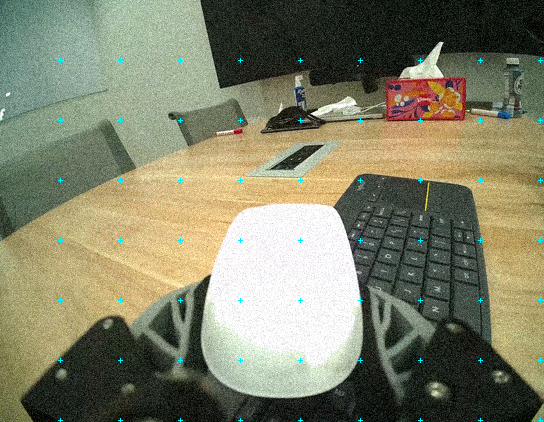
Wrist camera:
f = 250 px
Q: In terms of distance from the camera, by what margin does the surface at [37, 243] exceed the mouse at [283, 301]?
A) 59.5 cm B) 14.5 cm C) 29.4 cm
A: C
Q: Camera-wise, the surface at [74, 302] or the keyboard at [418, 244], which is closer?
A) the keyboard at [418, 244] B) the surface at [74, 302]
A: A
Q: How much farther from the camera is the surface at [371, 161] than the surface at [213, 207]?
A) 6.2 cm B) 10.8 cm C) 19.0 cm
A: A
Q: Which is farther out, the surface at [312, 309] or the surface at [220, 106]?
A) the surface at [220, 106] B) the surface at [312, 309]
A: A
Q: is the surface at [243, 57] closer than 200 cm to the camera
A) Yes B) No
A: A
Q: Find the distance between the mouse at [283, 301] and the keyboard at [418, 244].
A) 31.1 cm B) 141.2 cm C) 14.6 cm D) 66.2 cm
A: C
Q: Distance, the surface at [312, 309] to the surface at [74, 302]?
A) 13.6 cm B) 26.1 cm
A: B
